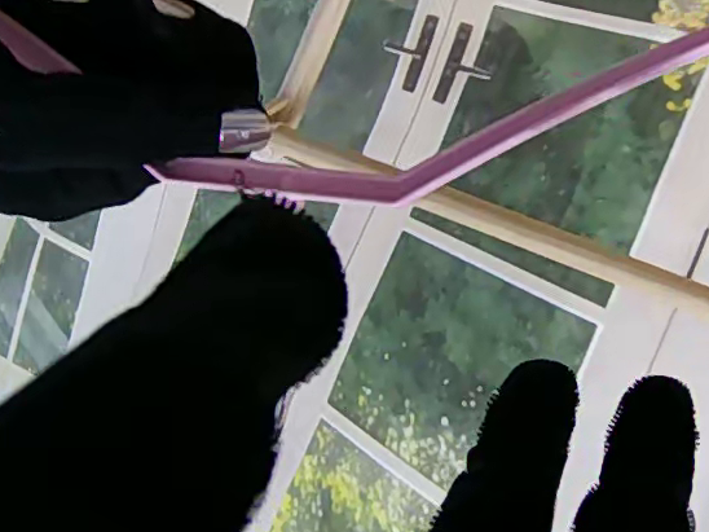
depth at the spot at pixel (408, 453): 0.594 m
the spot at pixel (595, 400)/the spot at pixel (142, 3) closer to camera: The spot at pixel (142, 3)
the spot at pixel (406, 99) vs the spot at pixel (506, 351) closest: The spot at pixel (506, 351)
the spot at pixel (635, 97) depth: 0.505 m
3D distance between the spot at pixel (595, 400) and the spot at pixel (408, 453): 0.169 m
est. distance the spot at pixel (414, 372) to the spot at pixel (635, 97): 0.287 m
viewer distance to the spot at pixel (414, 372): 0.601 m
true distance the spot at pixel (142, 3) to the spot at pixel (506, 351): 0.391 m
